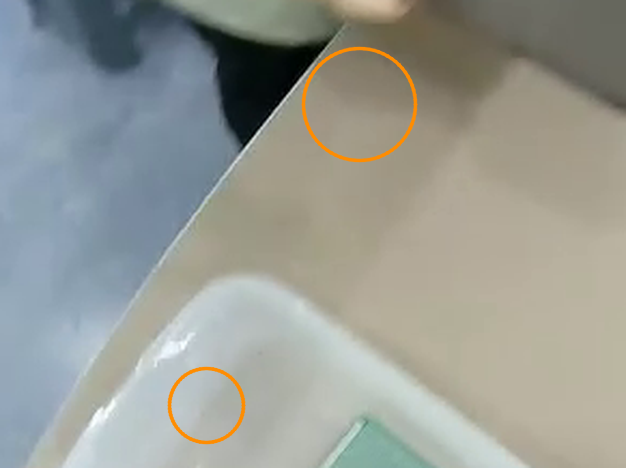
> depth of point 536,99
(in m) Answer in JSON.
{"value_m": 0.557}
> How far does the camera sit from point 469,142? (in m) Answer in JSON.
{"value_m": 0.552}
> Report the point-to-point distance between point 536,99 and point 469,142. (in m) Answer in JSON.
{"value_m": 0.063}
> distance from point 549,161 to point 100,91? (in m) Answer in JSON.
{"value_m": 1.205}
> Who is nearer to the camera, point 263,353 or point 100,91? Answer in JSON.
{"value": "point 263,353"}
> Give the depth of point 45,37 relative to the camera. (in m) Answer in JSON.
{"value_m": 1.603}
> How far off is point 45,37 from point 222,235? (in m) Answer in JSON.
{"value_m": 1.254}
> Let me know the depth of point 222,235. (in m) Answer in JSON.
{"value_m": 0.549}
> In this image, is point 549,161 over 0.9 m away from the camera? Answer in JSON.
{"value": false}
